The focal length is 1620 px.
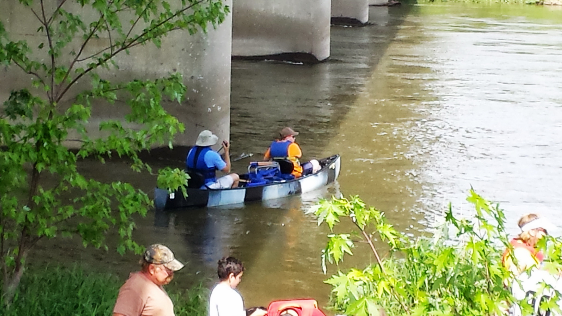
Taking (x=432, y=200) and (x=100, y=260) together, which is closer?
(x=100, y=260)

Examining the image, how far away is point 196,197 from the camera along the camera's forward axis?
20.5 m

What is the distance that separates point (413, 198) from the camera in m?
22.0

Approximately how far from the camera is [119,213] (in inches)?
476

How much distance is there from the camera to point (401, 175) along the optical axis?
2408cm

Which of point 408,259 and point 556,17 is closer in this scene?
point 408,259

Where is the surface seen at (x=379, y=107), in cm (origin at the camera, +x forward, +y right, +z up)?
(3475, 211, 108)

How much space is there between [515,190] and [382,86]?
56.1 feet

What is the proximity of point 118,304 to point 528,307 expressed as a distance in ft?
9.04

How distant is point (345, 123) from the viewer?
31422 mm

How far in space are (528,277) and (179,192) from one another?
11652 mm

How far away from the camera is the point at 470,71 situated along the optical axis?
149 feet

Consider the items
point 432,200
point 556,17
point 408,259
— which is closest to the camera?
point 408,259

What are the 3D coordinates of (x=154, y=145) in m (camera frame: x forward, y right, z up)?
(25.03, -1.95, 0.19)

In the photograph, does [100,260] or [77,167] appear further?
[77,167]

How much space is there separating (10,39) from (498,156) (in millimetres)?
8446

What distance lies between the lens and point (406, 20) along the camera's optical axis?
241ft

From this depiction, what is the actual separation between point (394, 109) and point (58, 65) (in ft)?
39.4

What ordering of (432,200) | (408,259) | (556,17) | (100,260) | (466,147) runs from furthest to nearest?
1. (556,17)
2. (466,147)
3. (432,200)
4. (100,260)
5. (408,259)

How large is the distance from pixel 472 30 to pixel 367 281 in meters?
57.3

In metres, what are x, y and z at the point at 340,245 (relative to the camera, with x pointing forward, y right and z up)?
(8.09, 0.30, -0.44)

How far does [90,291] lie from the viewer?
42.4ft

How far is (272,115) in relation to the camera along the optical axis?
3244cm
